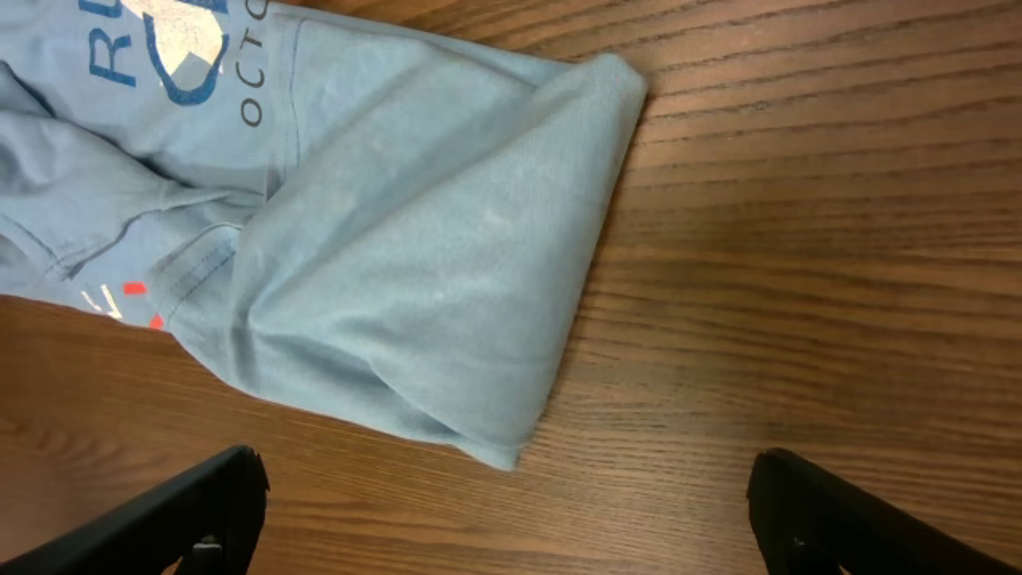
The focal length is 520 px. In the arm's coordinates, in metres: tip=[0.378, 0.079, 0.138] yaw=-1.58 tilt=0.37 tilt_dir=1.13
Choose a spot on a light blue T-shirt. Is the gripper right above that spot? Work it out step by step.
Light blue T-shirt: at (307, 189)
Where the gripper would land: (618, 279)
Offset right in the picture ≈ -0.145 m
Offset up in the picture ≈ 0.036 m
Picture right, in the arm's axes = (cos(yaw), sin(yaw)) = (cos(-1.58), sin(-1.58)) = (-0.009, -1.000)
Picture up, in the arm's axes = (-sin(yaw), cos(yaw)) = (1.000, -0.009)
Move = offset right × picture right + offset up × picture up = -0.145 × (-0.009, -1.000) + 0.036 × (1.000, -0.009) = (0.037, 0.145) m
New position = tip + move = (0.378, 0.079) + (0.037, 0.145) = (0.415, 0.224) m
Length of the move = √(0.037² + 0.145²) = 0.150 m
Lined up (within 0.02 m)? 0.150 ≥ 0.02, so no
